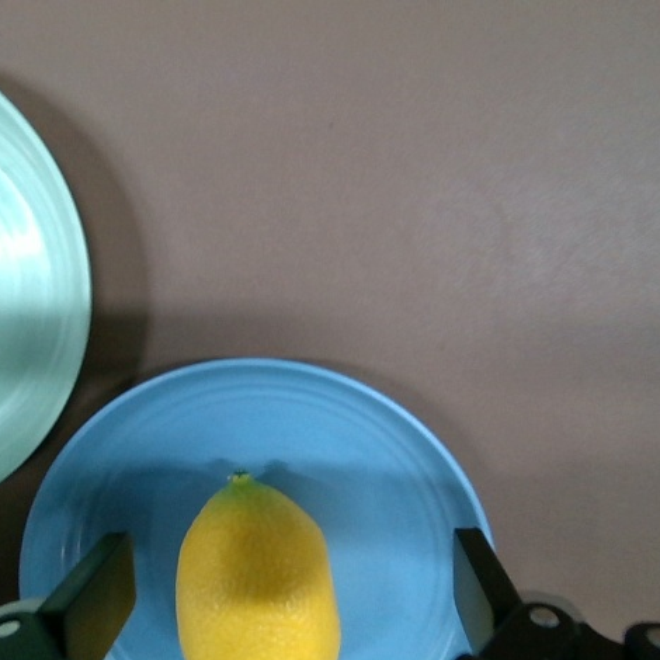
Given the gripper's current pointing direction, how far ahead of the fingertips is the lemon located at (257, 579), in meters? about 0.016 meters
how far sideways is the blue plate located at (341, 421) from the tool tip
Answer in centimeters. right: 1.6 centimeters
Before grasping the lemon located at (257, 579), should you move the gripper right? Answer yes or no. no
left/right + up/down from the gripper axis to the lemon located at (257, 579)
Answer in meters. left: 0.014 meters, then down: 0.023 meters
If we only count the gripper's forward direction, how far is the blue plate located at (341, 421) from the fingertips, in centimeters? about 6.3 centimeters
